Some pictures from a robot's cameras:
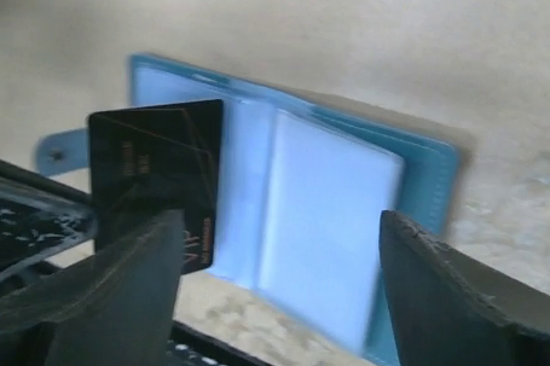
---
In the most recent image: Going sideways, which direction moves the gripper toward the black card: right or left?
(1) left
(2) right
(1) left

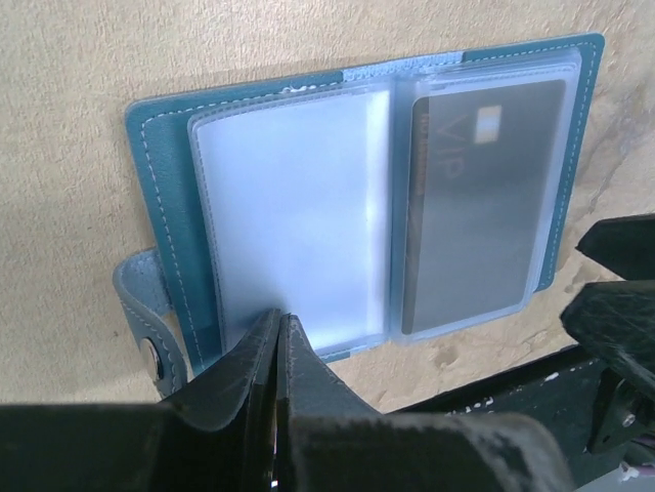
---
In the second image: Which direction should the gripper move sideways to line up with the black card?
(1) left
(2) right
(2) right

